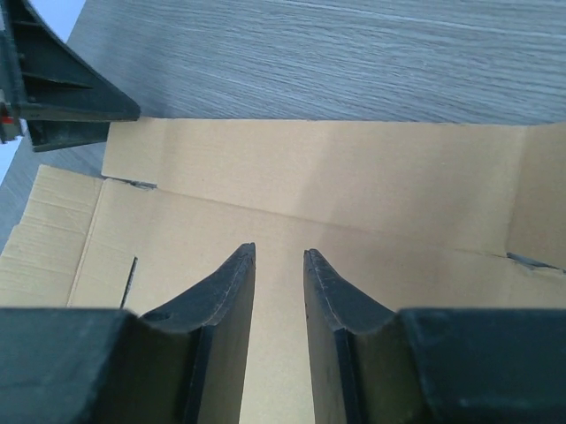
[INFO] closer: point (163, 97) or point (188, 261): point (188, 261)
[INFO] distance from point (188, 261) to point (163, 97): 6.1 inches
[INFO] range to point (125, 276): 11.4 inches
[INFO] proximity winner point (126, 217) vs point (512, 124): point (512, 124)
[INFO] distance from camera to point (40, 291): 13.4 inches
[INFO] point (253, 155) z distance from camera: 9.6 inches
